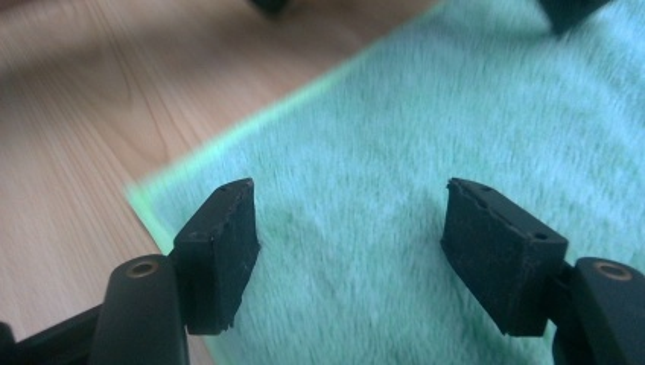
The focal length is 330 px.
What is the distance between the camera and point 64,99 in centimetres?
15.2

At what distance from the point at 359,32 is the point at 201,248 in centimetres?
14.0

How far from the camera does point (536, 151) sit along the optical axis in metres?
0.124

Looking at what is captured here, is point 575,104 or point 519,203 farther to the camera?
point 575,104

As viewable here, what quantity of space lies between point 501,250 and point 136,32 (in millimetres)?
196

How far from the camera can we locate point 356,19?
0.559 ft

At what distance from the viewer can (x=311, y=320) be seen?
99 millimetres

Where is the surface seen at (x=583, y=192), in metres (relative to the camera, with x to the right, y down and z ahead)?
(0.092, 0.003, 0.115)

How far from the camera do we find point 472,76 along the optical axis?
145 mm

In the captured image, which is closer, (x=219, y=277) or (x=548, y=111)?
(x=219, y=277)

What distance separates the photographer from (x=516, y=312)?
0.219 feet

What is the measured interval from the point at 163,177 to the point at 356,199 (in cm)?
7.5

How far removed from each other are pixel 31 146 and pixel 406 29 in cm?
17.8

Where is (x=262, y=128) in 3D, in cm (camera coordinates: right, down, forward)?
(-2.4, -2.3, 13.7)

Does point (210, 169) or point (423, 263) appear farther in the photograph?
point (210, 169)

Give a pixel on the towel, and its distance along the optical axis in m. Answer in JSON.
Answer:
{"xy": [425, 114], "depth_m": 0.136}

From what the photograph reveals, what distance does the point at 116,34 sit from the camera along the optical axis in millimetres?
175

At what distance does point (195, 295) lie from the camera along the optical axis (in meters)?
0.067
